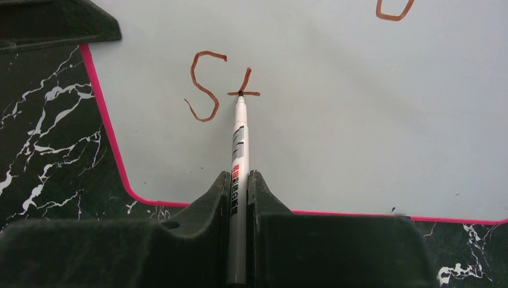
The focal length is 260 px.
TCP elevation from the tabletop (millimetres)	152
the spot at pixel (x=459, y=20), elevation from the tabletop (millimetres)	170
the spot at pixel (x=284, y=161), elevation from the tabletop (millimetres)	74
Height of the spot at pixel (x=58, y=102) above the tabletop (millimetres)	0
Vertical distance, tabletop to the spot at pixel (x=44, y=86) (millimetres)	0
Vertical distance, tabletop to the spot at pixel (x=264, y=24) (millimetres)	157
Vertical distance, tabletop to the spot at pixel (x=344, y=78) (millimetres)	137
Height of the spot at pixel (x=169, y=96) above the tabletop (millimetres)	114
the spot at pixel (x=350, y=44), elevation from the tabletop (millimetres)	154
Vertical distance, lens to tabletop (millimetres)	302
